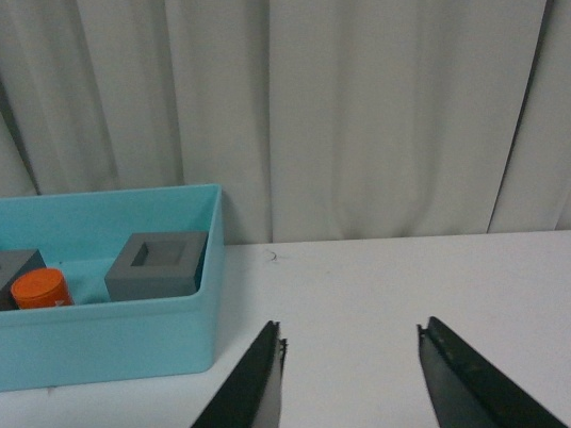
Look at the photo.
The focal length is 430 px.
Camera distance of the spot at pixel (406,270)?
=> 556 millimetres
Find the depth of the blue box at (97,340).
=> 376 millimetres
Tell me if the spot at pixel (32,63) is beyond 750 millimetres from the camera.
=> no
